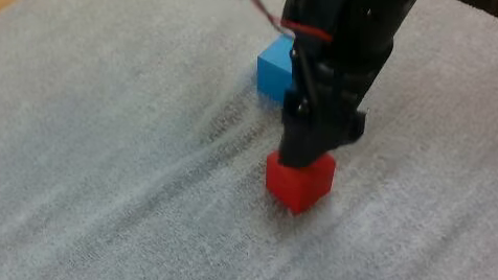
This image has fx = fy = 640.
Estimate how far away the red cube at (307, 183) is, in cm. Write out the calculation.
Physical size ~ 5.3 cm
Edge pixels: (266, 181), (332, 185)
Size in pixels = sqrt((332 - 266)**2 + (185 - 181)**2) = 66 px
Depth = focal length * physical size / size in pixels = 640 * 5.3 / 66 = 51.4 cm
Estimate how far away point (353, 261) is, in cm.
49.0
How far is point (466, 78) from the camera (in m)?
0.600
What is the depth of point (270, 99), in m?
0.597
